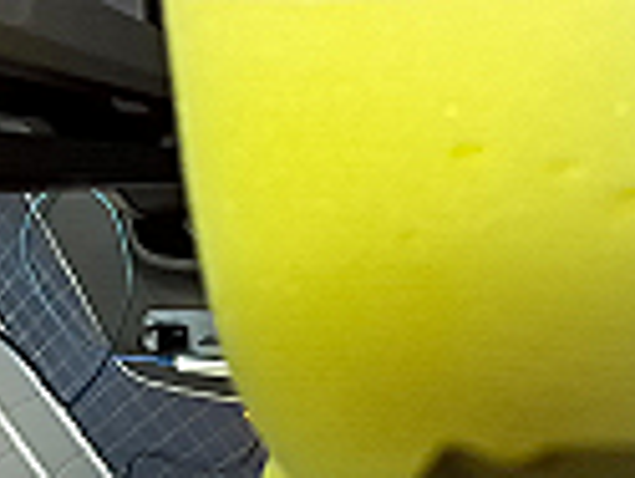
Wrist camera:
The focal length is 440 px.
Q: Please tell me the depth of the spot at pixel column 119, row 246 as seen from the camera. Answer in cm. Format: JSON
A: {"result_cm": 46.5}
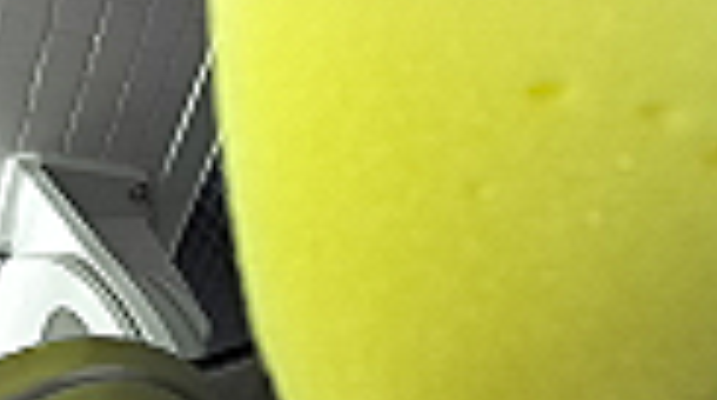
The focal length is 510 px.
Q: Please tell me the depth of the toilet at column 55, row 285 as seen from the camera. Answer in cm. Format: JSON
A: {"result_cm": 73.6}
